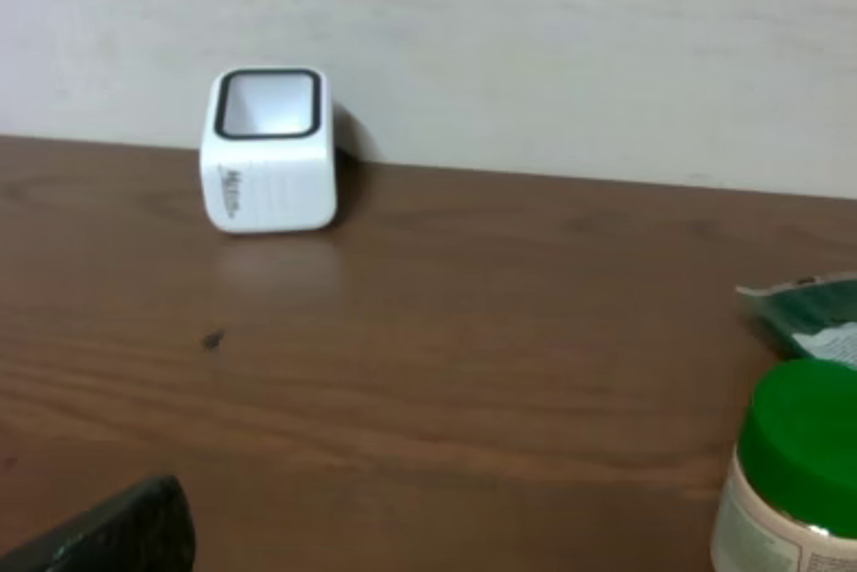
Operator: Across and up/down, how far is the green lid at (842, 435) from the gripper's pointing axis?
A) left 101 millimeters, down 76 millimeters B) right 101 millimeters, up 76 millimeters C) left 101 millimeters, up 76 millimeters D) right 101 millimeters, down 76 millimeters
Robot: D
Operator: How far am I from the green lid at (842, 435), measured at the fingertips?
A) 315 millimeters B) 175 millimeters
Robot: B
